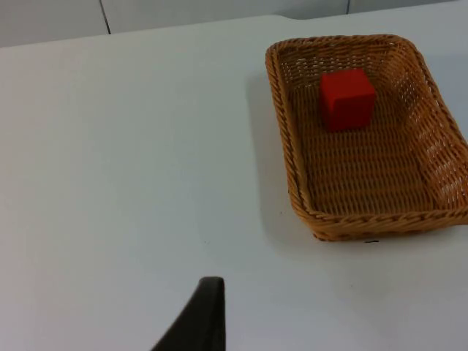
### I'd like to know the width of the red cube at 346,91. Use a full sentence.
The estimated width of the red cube at 346,91 is 2.4 inches.

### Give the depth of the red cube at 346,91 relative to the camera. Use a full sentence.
The distance between the lens and the red cube at 346,91 is 19.6 inches.

